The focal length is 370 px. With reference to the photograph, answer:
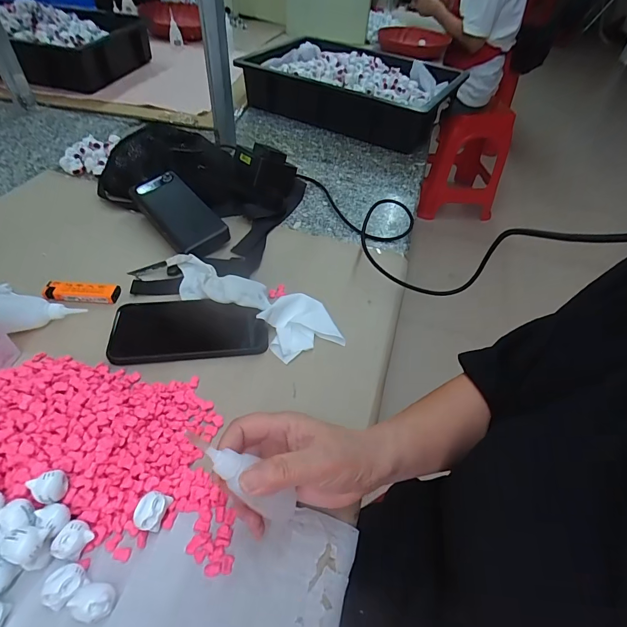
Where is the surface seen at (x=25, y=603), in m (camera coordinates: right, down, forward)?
(-0.195, 0.197, 0.253)

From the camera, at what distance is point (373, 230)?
1.887 feet

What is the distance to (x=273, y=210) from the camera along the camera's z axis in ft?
1.885

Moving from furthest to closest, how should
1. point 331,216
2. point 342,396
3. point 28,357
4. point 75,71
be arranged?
point 75,71 → point 331,216 → point 342,396 → point 28,357

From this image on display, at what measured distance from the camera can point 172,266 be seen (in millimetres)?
472

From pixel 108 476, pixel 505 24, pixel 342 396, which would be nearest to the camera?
pixel 108 476

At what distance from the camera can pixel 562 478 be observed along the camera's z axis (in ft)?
1.167

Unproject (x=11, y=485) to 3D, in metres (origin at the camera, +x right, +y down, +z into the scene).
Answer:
(-0.228, 0.130, 0.282)

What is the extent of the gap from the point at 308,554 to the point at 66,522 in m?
0.175

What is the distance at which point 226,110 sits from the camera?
0.677 metres

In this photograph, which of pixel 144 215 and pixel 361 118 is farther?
pixel 361 118

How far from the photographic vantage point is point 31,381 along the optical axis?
0.333 meters

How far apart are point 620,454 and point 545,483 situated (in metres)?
0.071

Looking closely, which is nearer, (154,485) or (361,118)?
(154,485)

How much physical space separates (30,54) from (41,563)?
3.469 feet

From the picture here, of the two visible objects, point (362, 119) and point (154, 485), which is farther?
point (362, 119)

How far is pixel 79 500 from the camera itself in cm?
28.1

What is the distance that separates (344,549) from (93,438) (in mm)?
215

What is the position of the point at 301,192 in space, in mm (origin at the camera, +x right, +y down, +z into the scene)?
(-21, -203, 626)

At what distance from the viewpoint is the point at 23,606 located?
0.252 meters

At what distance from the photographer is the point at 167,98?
102.5cm

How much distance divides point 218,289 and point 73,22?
3.118ft

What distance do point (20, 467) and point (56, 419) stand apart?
0.039 meters
